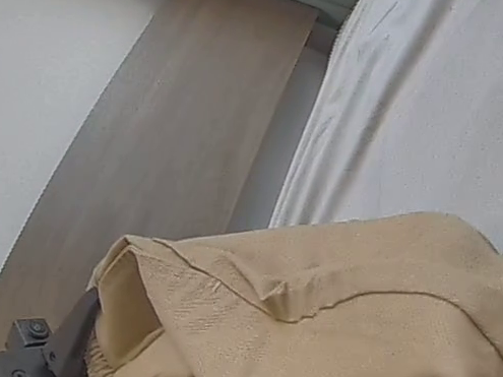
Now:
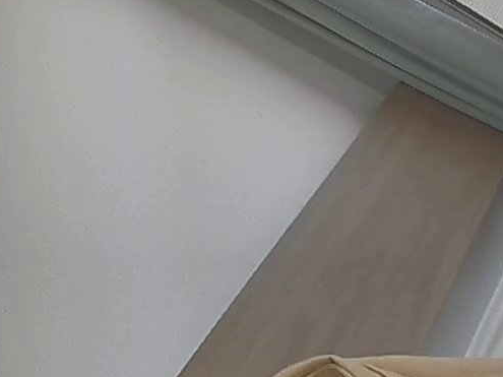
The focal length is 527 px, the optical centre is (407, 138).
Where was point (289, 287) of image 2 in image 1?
[91, 181]
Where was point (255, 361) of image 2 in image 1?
[67, 256]
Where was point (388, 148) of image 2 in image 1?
[182, 31]
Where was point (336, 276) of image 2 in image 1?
[138, 164]
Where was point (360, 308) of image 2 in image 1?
[165, 191]
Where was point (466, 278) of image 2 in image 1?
[276, 151]
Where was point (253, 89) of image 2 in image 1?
out of view
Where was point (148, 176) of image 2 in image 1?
out of view
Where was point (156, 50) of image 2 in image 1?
out of view
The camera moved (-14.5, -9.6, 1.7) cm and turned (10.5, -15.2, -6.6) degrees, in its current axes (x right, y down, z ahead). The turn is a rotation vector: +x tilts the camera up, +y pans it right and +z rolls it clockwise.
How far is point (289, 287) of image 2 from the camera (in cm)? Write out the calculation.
Same point in image 1: (91, 181)
Lens distortion: too large to triangulate
Depth by eye ≈ 111.5 cm
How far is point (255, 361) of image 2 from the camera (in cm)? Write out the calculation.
Same point in image 1: (67, 256)
Lens distortion: too large to triangulate
Depth by eye ≈ 100.5 cm
